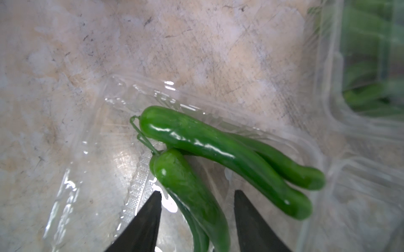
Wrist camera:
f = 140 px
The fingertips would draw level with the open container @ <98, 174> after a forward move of 1.4 inches.
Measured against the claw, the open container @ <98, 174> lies left.
